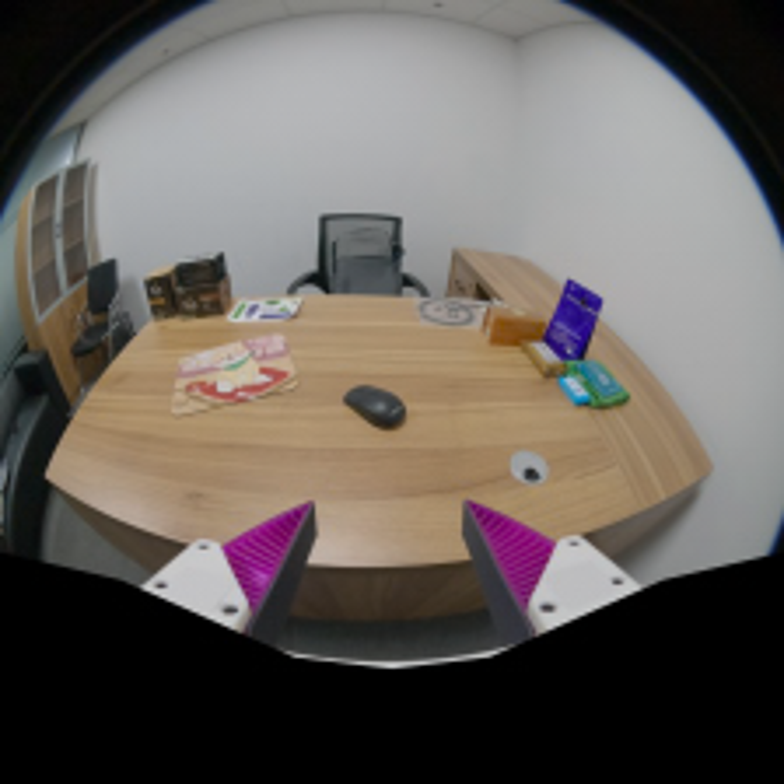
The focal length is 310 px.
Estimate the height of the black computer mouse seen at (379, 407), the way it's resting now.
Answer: It stands 0.031 m high.
